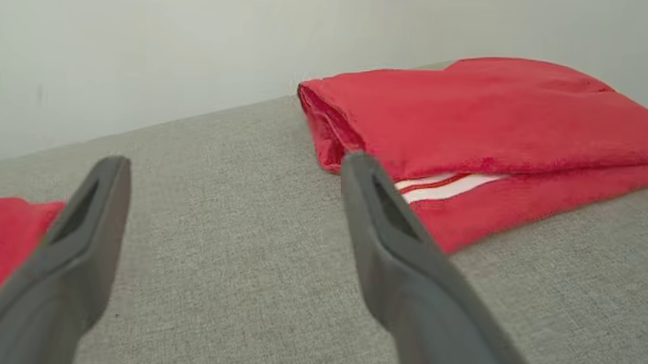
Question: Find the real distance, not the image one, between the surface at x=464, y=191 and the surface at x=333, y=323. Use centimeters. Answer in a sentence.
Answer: Taking depth into account, the surface at x=464, y=191 and the surface at x=333, y=323 are 10.4 cm apart.

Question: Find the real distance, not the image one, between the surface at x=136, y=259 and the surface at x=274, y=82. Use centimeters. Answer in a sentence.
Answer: Taking depth into account, the surface at x=136, y=259 and the surface at x=274, y=82 are 37.4 cm apart.

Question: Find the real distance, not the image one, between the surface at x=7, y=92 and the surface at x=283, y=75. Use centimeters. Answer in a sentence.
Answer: Taking depth into account, the surface at x=7, y=92 and the surface at x=283, y=75 are 31.5 cm apart.

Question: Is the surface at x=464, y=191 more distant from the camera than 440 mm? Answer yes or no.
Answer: no

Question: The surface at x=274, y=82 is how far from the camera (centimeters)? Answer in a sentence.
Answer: The z-distance from the camera to the surface at x=274, y=82 is 62.3 cm.

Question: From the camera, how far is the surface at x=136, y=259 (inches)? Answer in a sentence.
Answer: From where the picture was taken, the surface at x=136, y=259 is about 11.4 in away.

